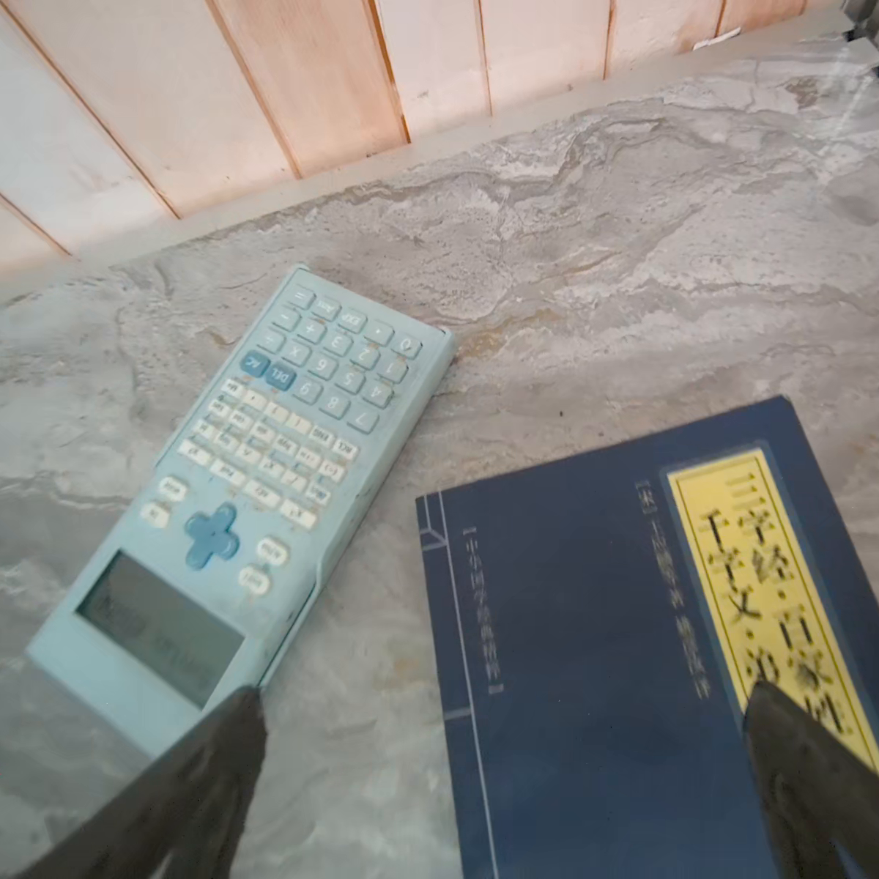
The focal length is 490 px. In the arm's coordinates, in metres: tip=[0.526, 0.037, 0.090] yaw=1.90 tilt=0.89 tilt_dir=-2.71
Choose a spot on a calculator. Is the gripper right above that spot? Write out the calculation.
Calculator: pixel (244, 495)
Spot straight below the gripper: (522, 691)
Offset right in the picture: about -0.098 m
Offset up in the picture: about 0.060 m
Picture right, in the arm's axes = (cos(yaw), sin(yaw)) = (cos(1.90), sin(1.90)) = (-0.323, 0.946)
Picture up, in the arm's axes = (-sin(yaw), cos(yaw)) = (-0.946, -0.323)
Move = offset right * picture right + offset up * picture up = -0.098 * (-0.323, 0.946) + 0.060 * (-0.946, -0.323) = (-0.025, -0.112) m
New position = tip + move = (0.526, 0.037) + (-0.025, -0.112) = (0.501, -0.075) m
Distance to move = sqrt((-0.025)^2 + (-0.112)^2) = 0.115 m
Lined up (within 0.02 m)? 0.115 >= 0.02, so no
